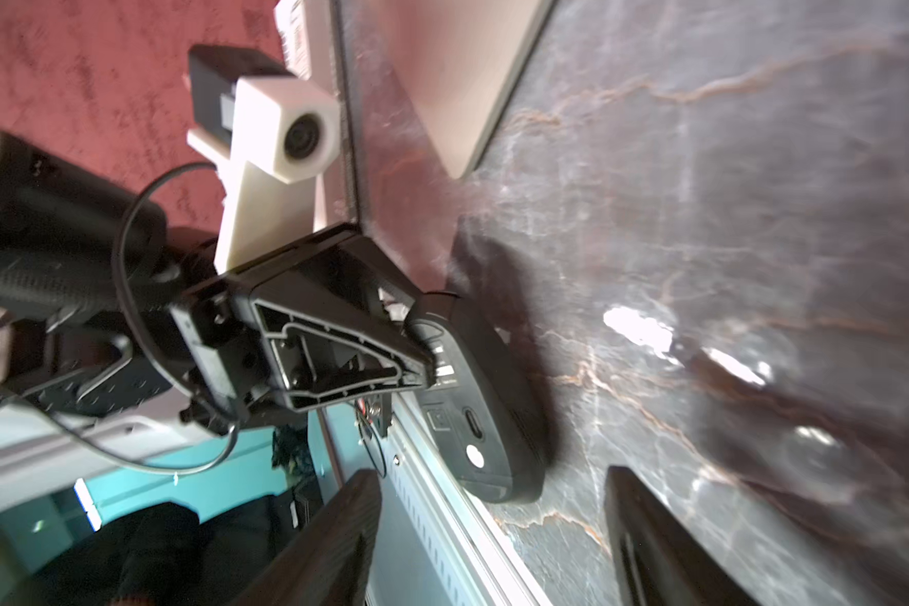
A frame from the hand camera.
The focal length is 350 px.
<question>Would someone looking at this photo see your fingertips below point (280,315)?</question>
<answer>yes</answer>
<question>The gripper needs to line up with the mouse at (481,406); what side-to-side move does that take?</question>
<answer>left: 0.3 centimetres</answer>
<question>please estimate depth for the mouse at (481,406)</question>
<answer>14.1 centimetres</answer>
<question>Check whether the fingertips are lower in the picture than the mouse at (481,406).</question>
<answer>yes</answer>
